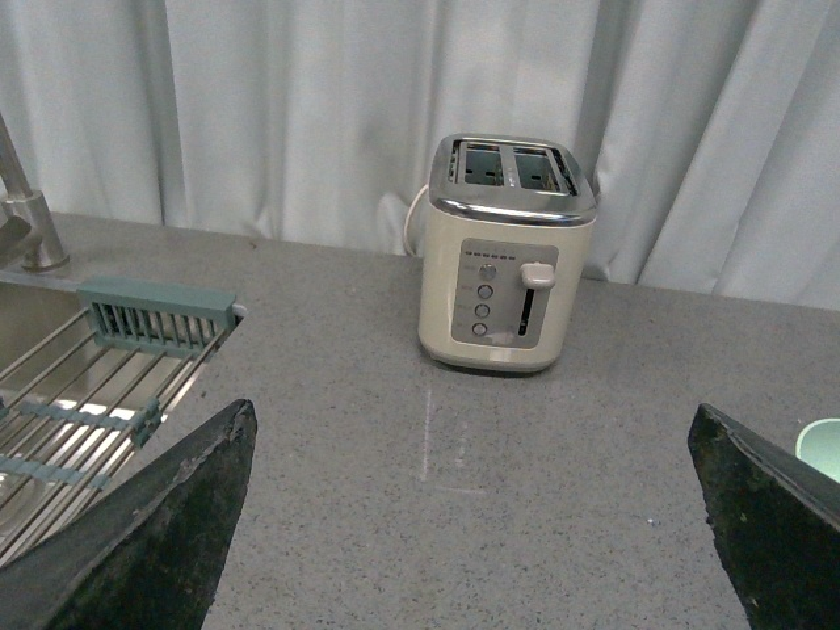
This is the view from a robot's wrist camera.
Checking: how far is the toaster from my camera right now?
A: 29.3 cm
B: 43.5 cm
B
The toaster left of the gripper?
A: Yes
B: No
B
